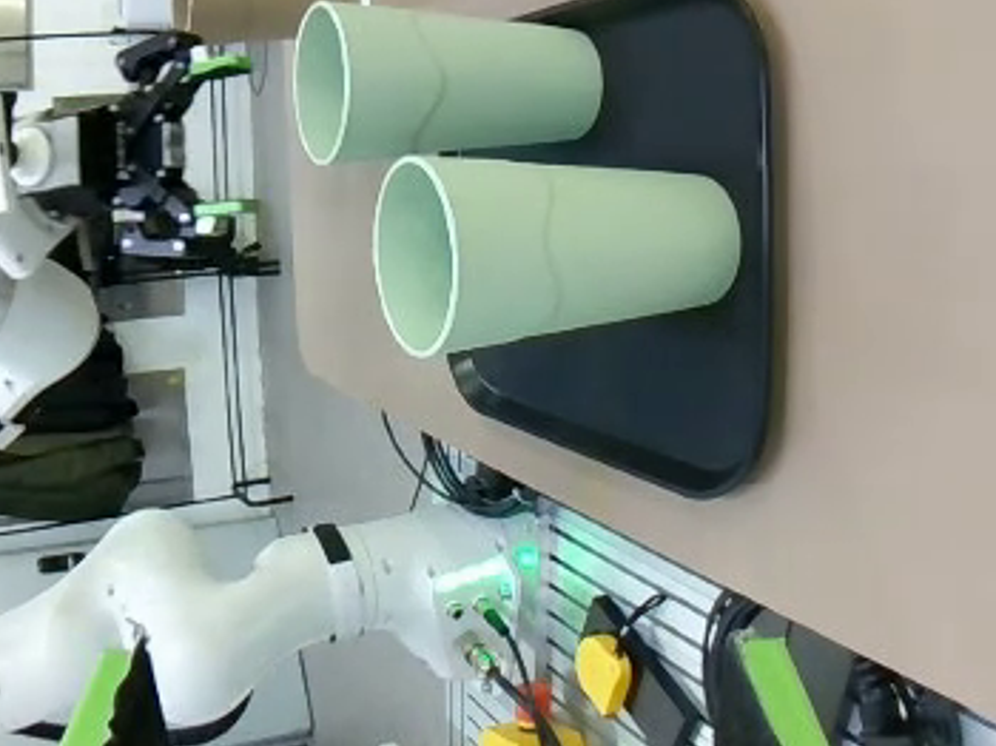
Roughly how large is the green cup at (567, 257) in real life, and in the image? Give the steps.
Actual size ≈ 17.3 cm
Edge pixels: (374, 257), (738, 257)
Size in pixels = 738 - 374 = 364 px
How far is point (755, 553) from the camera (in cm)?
49.2
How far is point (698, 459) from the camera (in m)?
0.52
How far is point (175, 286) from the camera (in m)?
3.98
